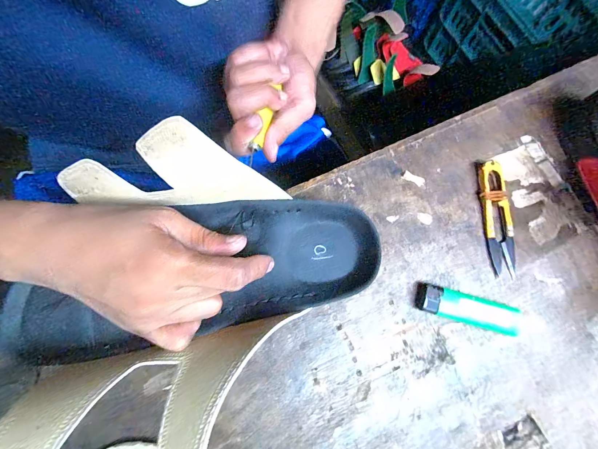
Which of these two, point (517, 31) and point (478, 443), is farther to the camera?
point (517, 31)

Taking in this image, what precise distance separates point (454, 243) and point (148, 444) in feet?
0.935

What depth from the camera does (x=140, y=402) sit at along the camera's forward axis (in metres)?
0.217

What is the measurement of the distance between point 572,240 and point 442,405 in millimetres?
186

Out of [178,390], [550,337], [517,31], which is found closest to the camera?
[178,390]

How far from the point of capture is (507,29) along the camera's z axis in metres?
0.593

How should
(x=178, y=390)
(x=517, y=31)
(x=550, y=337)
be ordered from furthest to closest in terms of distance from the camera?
(x=517, y=31), (x=550, y=337), (x=178, y=390)

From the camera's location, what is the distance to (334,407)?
0.220 meters

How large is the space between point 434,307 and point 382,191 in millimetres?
107

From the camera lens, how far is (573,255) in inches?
9.97

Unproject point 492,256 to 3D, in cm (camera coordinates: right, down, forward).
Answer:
(16.9, 2.8, 25.0)

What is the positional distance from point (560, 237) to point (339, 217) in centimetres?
20.3

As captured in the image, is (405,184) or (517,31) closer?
(405,184)

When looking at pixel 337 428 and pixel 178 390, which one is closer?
pixel 178 390

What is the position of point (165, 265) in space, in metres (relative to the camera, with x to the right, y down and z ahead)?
(-0.077, 0.024, 0.167)

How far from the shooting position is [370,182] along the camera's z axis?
10.30 inches

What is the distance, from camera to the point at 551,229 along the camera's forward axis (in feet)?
0.844

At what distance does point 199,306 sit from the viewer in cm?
19.3

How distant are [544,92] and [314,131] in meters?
0.255

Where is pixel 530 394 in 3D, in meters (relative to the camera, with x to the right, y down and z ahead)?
(0.183, 0.134, 0.227)

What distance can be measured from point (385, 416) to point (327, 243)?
0.139 m

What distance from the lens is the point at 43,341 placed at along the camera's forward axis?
0.206 m

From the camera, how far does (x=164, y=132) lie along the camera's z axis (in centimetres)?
17.1
